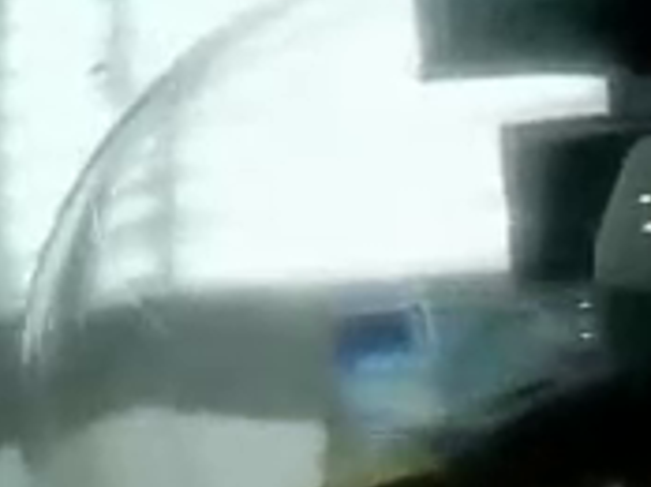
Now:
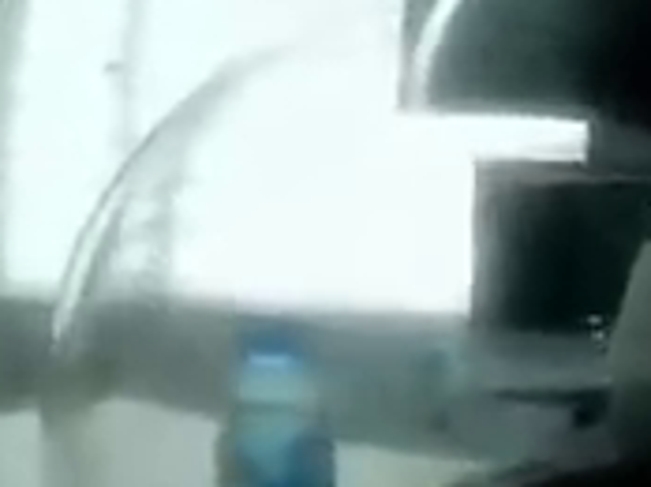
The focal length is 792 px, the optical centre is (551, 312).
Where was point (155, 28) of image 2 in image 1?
[140, 23]
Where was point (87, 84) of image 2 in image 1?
[77, 88]
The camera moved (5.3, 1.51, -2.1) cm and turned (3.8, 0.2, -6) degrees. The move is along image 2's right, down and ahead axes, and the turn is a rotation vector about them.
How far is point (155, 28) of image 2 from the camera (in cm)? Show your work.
Same point in image 1: (140, 23)
Lens distortion: too large to triangulate
Estimated depth ≈ 161.7 cm
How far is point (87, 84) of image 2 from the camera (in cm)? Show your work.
Same point in image 1: (77, 88)
Lens distortion: too large to triangulate
Estimated depth ≈ 165.7 cm
